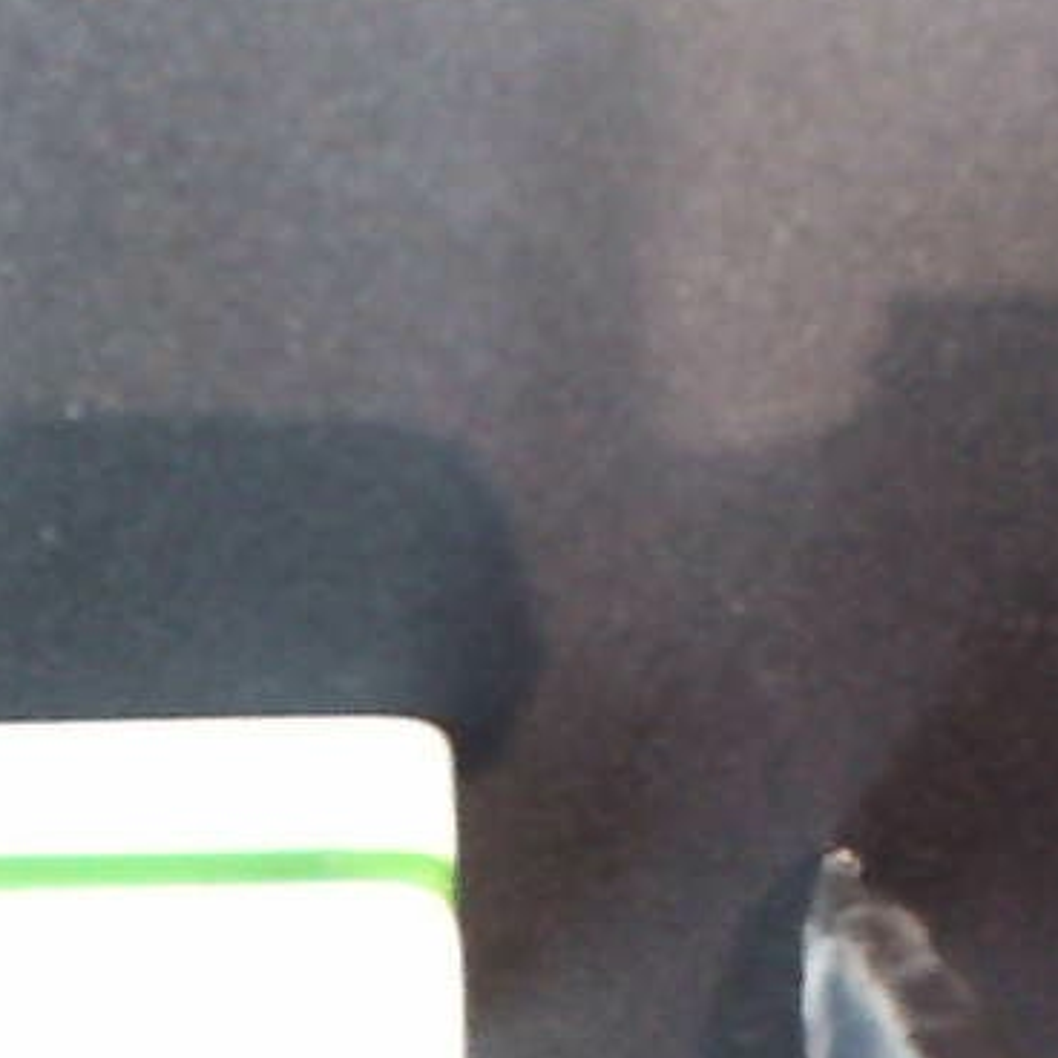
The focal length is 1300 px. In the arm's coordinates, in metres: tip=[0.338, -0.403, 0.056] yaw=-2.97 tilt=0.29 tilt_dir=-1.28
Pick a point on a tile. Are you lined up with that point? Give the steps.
Tile: at (102, 912)
Spot straight below the gripper: (360, 838)
Gap right in the picture ≈ -0.011 m
Gap up in the picture ≈ 0.014 m (measured parallel to the ground, though from here the point appears below the landing spot)
Picture right, in the arm's axes = (cos(yaw), sin(yaw)) = (cos(-2.97), sin(-2.97)) = (-0.985, -0.171)
Picture up, in the arm's axes = (-sin(yaw), cos(yaw)) = (0.171, -0.985)
Move = gap right × picture right + gap up × picture up = -0.011 × (-0.985, -0.171) + 0.014 × (0.171, -0.985) = (0.013, -0.012) m
New position = tip + move = (0.338, -0.403) + (0.013, -0.012) = (0.351, -0.415) m
Distance to move = √(0.013² + (-0.012)²) = 0.018 m
Lined up (within 0.02 m)? 0.018 < 0.02, so yes
